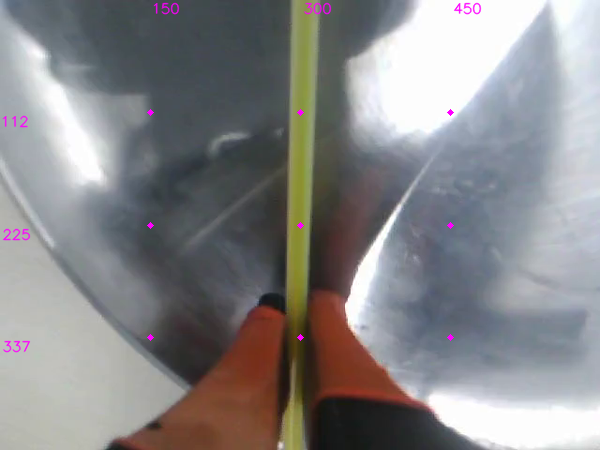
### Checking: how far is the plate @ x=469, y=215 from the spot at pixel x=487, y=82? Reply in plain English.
Approximately 3 centimetres.

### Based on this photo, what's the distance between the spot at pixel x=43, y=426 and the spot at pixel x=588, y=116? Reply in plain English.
The distance is about 20 centimetres.

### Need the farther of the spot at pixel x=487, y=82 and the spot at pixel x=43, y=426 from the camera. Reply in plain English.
It's the spot at pixel x=43, y=426.

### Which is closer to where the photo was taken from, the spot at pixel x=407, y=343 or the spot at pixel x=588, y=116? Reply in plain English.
I'd say the spot at pixel x=588, y=116.

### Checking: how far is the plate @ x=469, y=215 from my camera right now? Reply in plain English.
The plate @ x=469, y=215 sits about 11 centimetres away.

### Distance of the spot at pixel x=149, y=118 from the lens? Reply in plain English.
Close to 11 centimetres.

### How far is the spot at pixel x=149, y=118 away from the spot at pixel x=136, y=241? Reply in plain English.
approx 3 centimetres

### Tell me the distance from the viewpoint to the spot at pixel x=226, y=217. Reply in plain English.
Roughly 12 centimetres from the viewpoint.

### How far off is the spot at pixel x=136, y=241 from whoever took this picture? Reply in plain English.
About 12 centimetres from the camera.

